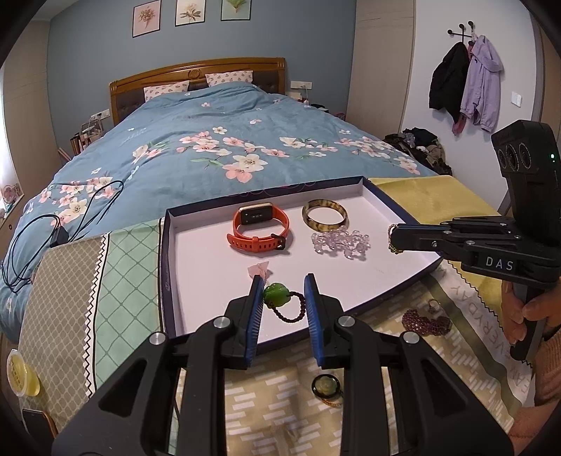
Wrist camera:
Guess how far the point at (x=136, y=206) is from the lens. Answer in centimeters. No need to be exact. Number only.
38
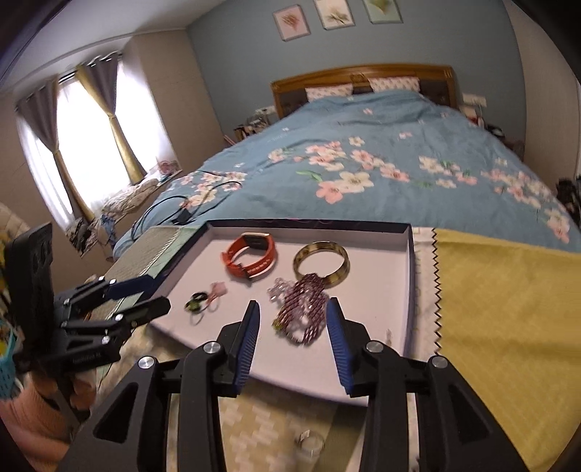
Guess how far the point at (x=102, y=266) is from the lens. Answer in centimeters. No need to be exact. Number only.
148
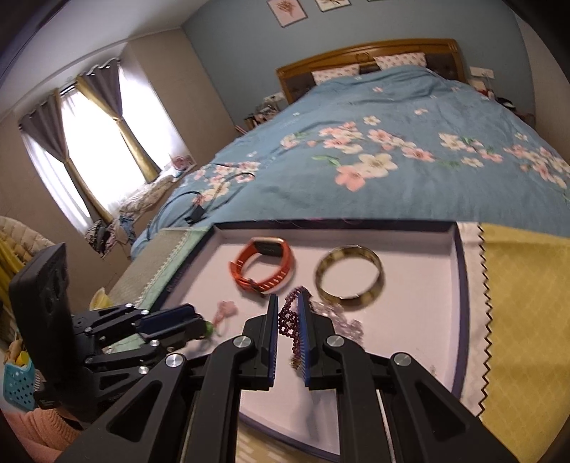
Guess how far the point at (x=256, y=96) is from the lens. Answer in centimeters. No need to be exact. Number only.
211
